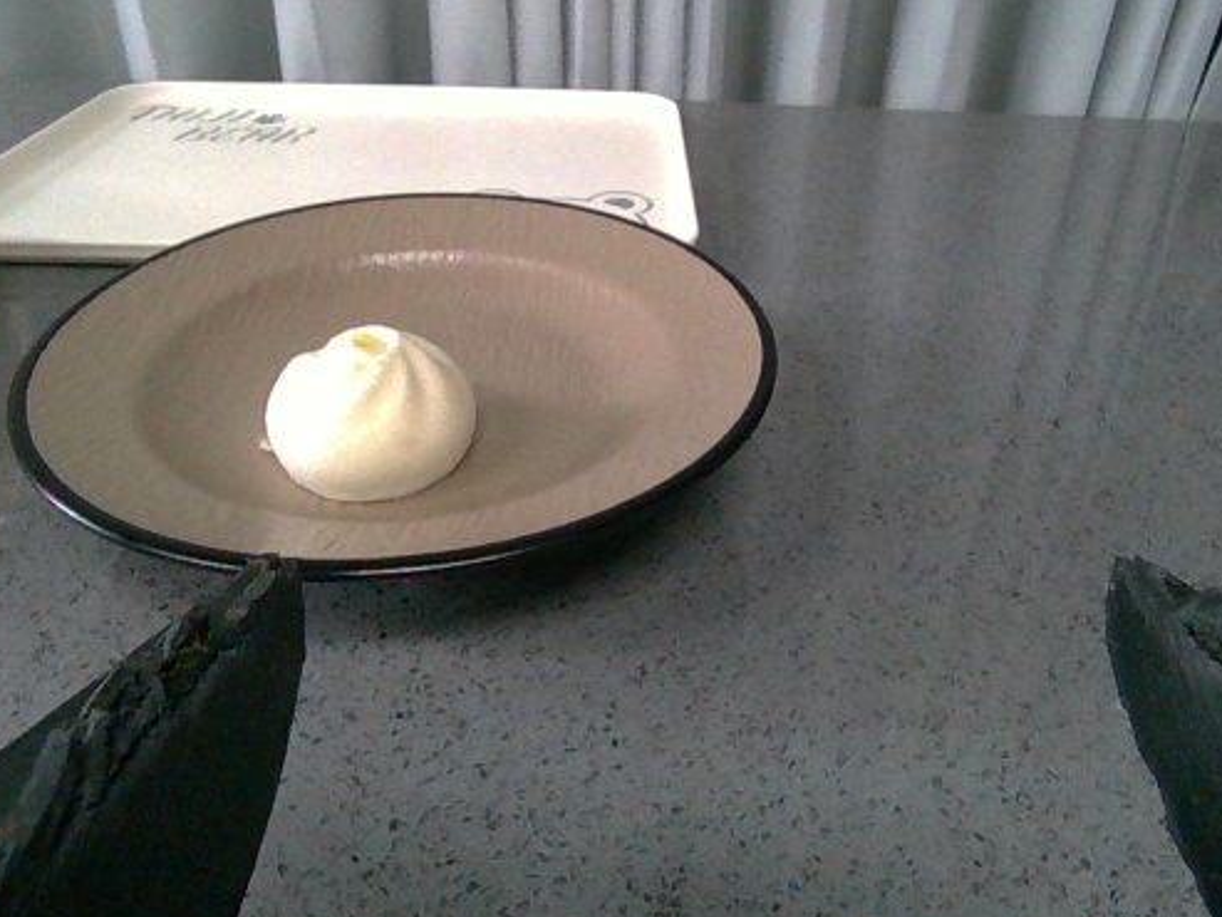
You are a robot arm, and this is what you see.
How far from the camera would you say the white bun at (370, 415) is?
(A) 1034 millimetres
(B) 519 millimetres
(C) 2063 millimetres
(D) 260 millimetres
D

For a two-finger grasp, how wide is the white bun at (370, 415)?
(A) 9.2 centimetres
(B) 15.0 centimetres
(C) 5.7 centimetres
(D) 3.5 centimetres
C

